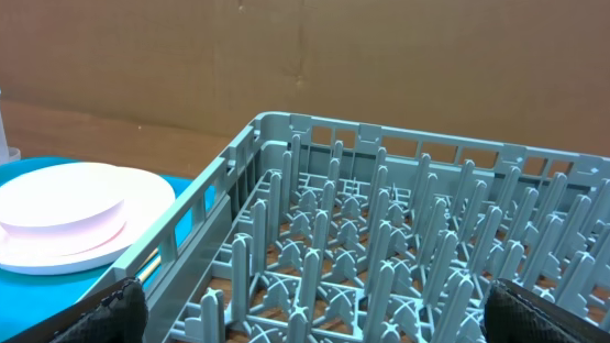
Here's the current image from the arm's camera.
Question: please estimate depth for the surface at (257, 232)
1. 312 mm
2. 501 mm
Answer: 1.

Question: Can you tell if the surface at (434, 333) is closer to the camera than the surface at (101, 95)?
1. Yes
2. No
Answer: 1.

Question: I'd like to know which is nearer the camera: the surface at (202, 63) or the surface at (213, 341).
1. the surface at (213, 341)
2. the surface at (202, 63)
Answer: 1.

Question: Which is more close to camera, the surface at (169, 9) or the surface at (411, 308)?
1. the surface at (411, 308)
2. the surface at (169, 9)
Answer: 1.

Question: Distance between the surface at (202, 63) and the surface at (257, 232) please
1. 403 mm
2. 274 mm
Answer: 1.

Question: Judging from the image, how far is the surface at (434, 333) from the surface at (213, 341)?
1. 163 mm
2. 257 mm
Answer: 1.

